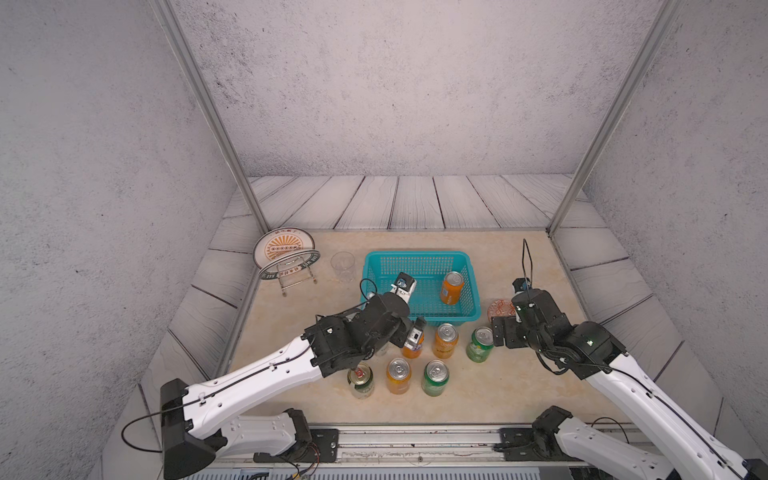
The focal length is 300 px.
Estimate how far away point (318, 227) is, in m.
1.269
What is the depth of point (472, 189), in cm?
111.8
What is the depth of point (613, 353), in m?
0.467
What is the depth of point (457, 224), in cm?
125.5
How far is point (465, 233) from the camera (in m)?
1.239
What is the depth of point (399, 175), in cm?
106.9
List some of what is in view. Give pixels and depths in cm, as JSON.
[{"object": "green can", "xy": [479, 348], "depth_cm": 81.6}, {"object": "wire plate stand", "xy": [292, 271], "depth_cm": 105.2}, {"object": "decorated plate on stand", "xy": [275, 245], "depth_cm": 98.5}]
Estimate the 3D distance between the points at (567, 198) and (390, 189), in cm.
66.0
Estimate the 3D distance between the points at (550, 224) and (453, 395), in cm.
81.4
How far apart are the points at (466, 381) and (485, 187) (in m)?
0.671
